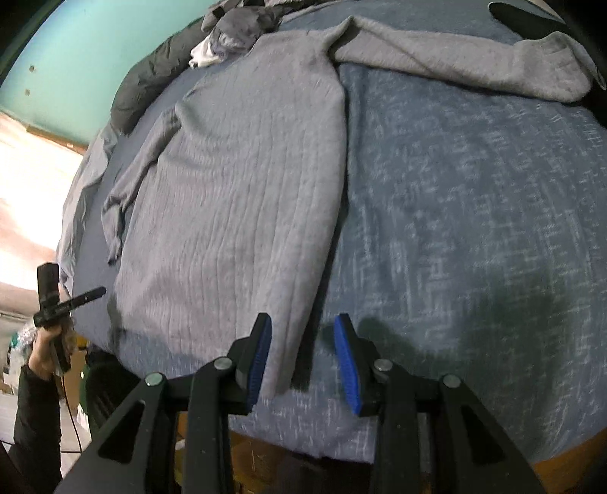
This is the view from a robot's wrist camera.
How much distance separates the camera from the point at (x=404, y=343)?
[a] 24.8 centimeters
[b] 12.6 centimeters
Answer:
[b] 12.6 centimeters
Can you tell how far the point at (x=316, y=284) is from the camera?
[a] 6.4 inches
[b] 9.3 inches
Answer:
[a] 6.4 inches
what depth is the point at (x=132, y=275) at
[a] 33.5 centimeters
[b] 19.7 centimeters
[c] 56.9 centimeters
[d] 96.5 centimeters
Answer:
[a] 33.5 centimeters
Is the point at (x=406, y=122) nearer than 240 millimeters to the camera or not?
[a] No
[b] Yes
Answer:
[b] Yes
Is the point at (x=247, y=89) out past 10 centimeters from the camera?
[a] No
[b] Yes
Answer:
[b] Yes
